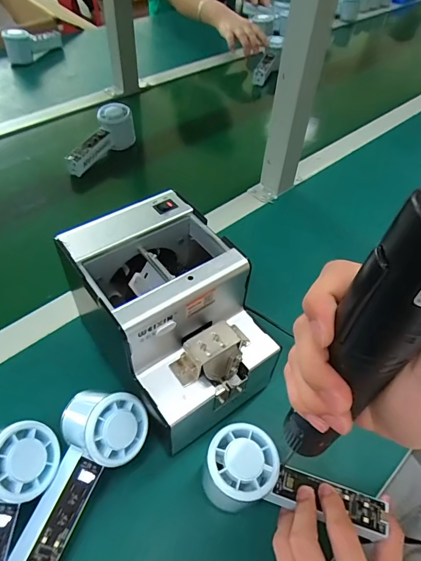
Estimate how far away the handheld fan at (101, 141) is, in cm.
68.2
